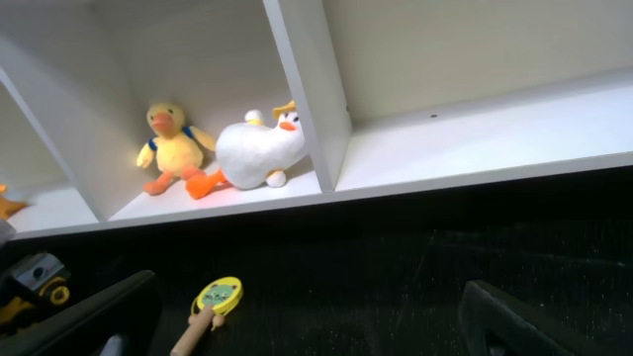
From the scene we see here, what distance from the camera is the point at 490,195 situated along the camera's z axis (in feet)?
1.267

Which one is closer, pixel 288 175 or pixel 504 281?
pixel 504 281

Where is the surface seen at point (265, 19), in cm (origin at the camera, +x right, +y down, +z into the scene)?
(-6.4, -20.9, 41.7)

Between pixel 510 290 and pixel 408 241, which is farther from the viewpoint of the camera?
pixel 408 241

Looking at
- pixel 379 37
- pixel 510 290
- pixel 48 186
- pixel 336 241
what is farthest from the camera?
pixel 48 186

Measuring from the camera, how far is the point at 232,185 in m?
0.403

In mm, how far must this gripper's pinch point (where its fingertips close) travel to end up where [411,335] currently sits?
204

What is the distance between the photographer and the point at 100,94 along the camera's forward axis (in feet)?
1.429

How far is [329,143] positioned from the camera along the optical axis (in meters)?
0.338

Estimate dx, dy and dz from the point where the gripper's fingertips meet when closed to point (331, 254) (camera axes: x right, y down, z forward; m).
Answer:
(0.019, 0.055, 0.277)

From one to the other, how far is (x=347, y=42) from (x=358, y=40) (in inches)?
0.57

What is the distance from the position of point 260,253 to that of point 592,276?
334 millimetres

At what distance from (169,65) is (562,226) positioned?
1.719 feet

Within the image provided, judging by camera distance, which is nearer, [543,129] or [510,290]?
[510,290]

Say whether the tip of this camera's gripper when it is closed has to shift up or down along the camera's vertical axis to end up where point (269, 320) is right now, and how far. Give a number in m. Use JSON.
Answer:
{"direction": "down", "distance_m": 0.107}

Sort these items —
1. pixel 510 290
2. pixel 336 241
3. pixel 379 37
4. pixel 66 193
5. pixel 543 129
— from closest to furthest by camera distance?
pixel 510 290
pixel 543 129
pixel 336 241
pixel 379 37
pixel 66 193

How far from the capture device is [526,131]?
0.326 meters

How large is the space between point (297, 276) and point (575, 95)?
0.376 metres

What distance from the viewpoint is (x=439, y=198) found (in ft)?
1.342

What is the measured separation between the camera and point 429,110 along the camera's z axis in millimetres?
453

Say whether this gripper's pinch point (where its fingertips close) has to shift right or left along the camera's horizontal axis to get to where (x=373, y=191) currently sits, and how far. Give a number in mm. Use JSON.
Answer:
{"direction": "right", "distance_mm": 56}

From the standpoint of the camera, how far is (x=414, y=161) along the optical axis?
333 mm

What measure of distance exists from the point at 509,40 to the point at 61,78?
0.552m

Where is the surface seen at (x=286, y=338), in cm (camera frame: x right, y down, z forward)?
(-2.6, 14.3, 29.3)

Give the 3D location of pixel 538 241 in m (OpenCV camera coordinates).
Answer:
(0.214, 0.058, 0.308)

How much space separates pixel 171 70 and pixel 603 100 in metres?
0.535

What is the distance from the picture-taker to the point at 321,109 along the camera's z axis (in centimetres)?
32.9
